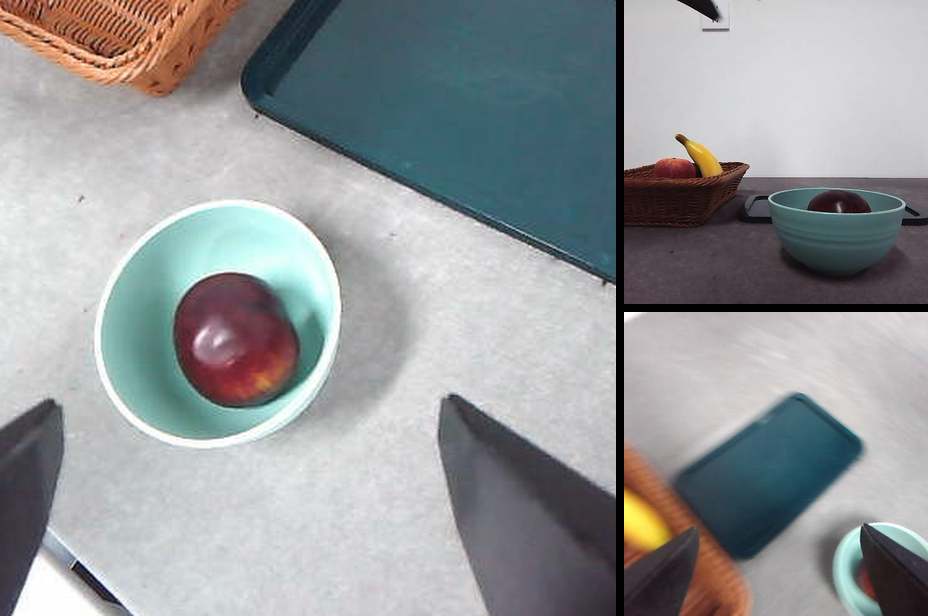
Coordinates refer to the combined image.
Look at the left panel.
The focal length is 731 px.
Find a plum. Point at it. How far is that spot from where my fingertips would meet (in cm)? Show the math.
Where the fingertips would meet: pixel (255, 420), depth ≈ 12.3 cm
Plum: pixel (233, 337), depth ≈ 33.4 cm
Forward = object depth − fingertip depth = 33.4 − 12.3 = 21.1 cm
Right of the fingertips ≈ -0.9 cm
Down from the fingertips ≈ 1.3 cm
Total distance = √(forward² + right² + down²) = √(21.1² + (-0.9)² + 1.3²) = 21.2 cm
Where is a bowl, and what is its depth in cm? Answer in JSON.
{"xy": [145, 294], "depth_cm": 39.2}
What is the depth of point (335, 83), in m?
0.439
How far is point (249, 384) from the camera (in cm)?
33.6
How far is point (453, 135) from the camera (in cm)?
40.0
